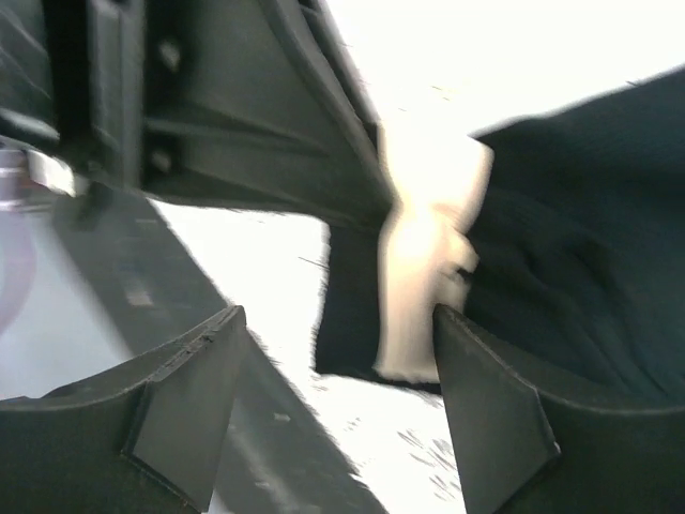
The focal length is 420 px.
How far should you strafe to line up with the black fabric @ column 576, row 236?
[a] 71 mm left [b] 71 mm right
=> b
